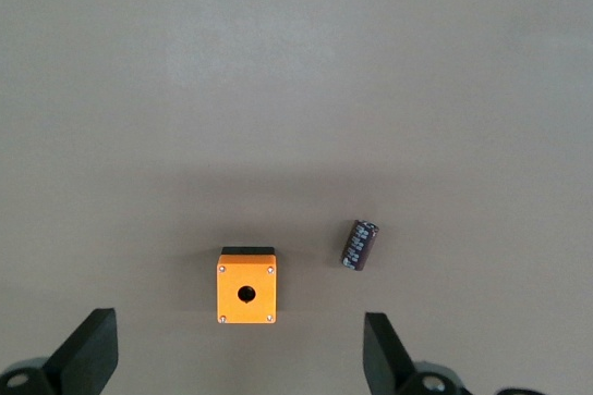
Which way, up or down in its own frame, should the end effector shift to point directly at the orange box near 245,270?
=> Down
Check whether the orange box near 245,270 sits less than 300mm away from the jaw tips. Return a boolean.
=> False
